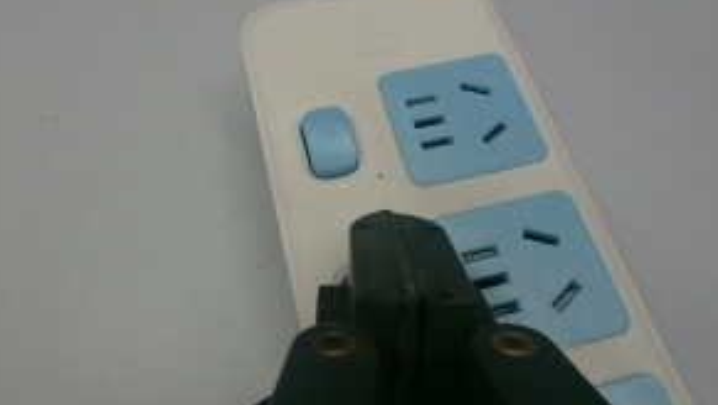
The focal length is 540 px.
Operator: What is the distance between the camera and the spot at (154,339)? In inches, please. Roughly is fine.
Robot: 5 inches
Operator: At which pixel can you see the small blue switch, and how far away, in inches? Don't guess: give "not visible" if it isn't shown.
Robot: (329,141), 5 inches
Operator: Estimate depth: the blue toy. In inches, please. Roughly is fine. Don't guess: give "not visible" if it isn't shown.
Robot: not visible
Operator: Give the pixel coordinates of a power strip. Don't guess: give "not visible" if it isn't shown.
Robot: (317,62)
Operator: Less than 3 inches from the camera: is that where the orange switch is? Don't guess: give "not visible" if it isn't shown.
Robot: not visible
